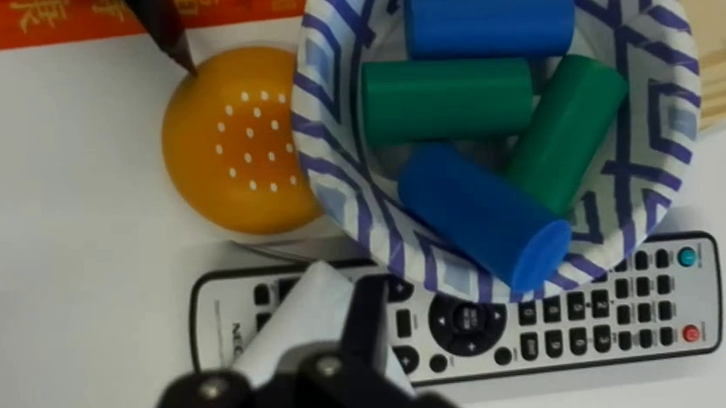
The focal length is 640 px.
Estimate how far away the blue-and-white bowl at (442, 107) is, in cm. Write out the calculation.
Actual size: about 13.9 cm
Edges: (292, 107), (699, 107)
Size in the image = 699 - 292 = 407 px
Distance from the camera = focal length * actual size / size in the image = 640 * 13.9 / 407 = 21.9 cm
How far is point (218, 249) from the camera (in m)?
0.251
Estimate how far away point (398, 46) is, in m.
0.237
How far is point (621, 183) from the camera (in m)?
0.233
